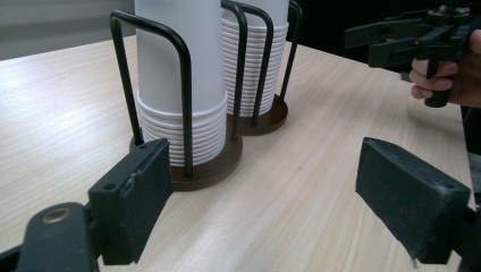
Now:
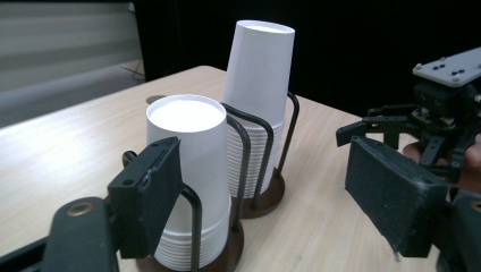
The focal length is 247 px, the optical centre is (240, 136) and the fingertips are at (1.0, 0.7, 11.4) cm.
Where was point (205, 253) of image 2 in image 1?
[200, 146]
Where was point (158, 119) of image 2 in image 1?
out of view
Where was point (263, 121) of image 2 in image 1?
[265, 13]
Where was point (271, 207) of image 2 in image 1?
[273, 126]
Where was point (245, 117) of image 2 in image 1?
[244, 6]
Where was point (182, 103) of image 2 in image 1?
out of view
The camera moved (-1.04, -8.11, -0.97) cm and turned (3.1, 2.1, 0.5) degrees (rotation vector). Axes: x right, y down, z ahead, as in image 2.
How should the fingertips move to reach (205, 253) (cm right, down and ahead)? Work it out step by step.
In image 1: (200, 146)
Lens distortion: small
Without the rotation = (200, 146) rotated by (-3.1, -2.1, -0.5) degrees = (191, 160)
Shift in y = 160 − 253 = -93 px
Pixels from centre = 160 − 136 = 24 px
Depth = (focal length × move down − pixels from centre × move ahead) / shift = (247 × (-8.11) − 24 × (-0.97)) / (-93) = (-2003.17 − (-23.28)) / (-93) = -1979.89 / (-93) = 21.3 cm
Right of the camera = (x − centre x) × depth / focal length = (205 − 240) × 21.3 / 247 = -3.0 cm
Down from the camera = (y − centre y) × depth / focal length = (253 − 136) × 21.3 / 247 = 10.1 cm
Offset = (right, down, depth) − fingertips = (-3.0, 10.1, 21.3) − (1.0, 0.7, 11.4) = (-4.0, 9.4, 9.9) cm
If I closed now, would that point be between the fingertips? no
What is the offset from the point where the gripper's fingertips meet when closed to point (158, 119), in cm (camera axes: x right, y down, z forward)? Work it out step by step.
In image 1: out of view, so can't triangulate
Depth ≈ 15.9 cm
Right of the camera = (x − centre x) × depth / focal length = (158 − 240) × 15.9 / 247 = -5.3 cm
Down from the camera = (y − centre y) × depth / focal length = (119 − 136) × 15.9 / 247 = -1.1 cm
Offset = (right, down, depth) − fingertips = (-5.3, -1.1, 15.9) − (1.0, 0.7, 11.4) = (-6.3, -1.8, 4.5) cm
If I closed now, would that point be between the fingertips? no
